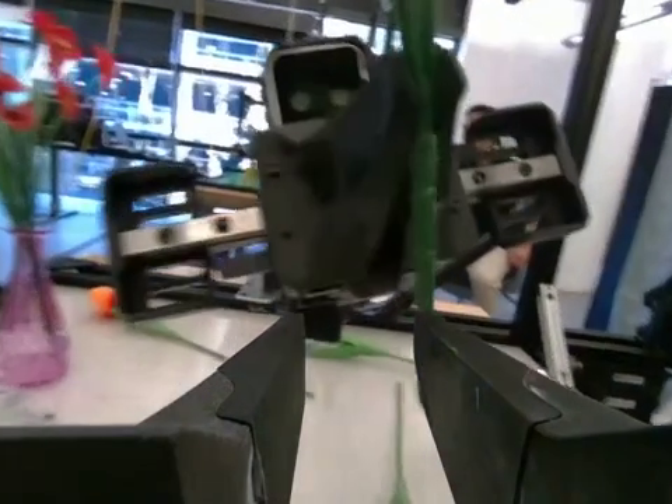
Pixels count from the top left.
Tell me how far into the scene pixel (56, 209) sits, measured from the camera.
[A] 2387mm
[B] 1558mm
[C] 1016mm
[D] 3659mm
[D]
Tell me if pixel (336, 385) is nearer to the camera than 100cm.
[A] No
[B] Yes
[B]
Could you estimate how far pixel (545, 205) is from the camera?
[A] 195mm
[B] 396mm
[A]
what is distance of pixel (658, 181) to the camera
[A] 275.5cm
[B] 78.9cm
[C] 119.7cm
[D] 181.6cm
[A]
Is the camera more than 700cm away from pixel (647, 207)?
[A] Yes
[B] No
[B]
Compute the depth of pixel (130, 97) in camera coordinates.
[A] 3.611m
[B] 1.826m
[A]
